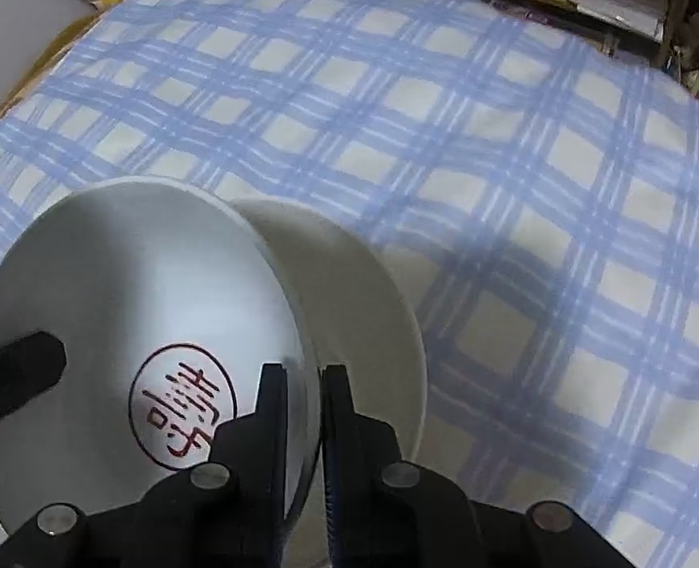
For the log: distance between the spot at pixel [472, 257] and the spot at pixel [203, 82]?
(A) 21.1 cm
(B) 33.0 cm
A
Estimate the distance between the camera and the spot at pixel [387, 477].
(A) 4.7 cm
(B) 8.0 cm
B
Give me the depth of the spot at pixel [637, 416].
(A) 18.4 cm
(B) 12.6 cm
A
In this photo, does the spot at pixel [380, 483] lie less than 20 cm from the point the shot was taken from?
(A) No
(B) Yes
B
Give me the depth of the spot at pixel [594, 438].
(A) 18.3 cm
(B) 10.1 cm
A
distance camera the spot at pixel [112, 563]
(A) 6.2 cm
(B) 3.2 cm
A
